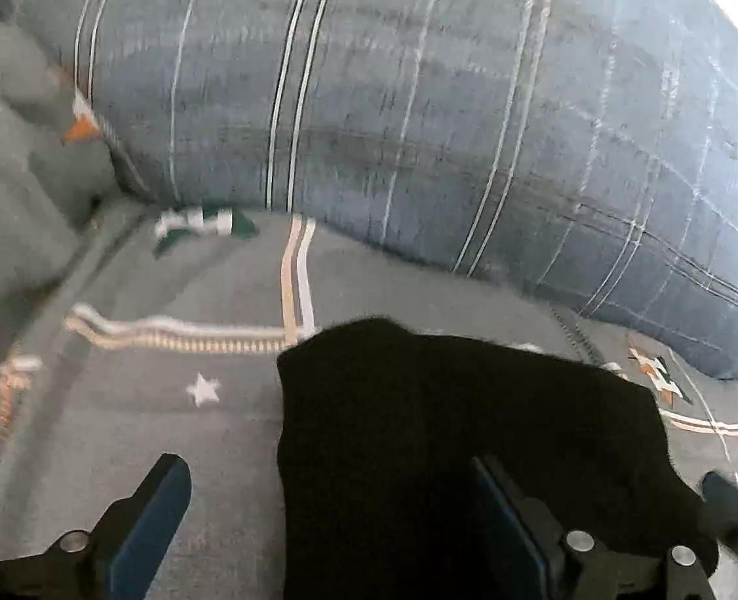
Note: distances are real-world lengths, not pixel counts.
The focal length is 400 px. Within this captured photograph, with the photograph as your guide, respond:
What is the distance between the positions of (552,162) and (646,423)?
19.8 cm

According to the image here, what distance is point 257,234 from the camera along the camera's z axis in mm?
247

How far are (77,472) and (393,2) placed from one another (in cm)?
30.7

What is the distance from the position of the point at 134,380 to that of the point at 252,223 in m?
0.13

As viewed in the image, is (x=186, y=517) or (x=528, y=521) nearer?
(x=528, y=521)

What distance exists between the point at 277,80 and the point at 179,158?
0.270 ft

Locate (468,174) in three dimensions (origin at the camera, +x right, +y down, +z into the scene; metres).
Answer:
(0.071, -0.089, 0.268)

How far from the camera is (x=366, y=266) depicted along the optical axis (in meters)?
0.27

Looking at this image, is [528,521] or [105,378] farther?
[105,378]

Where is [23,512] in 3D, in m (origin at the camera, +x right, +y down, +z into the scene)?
(-0.125, 0.074, 0.089)

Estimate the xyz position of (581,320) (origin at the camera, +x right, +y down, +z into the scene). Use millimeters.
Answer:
(187, 14, 320)

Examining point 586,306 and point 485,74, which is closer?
point 485,74

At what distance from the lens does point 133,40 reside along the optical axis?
0.19 m

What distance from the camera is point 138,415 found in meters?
0.14

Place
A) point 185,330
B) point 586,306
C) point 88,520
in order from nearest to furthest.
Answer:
point 88,520
point 185,330
point 586,306

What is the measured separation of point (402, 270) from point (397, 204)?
4.8cm

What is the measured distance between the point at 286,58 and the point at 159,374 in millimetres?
199

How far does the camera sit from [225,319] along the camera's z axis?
19.4 cm

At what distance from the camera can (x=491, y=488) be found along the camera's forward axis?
8.9cm

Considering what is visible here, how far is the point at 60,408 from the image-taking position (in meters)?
0.13

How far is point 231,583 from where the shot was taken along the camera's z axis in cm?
10.5

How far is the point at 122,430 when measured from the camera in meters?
0.13

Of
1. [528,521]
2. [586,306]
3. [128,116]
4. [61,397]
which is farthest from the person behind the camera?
[586,306]
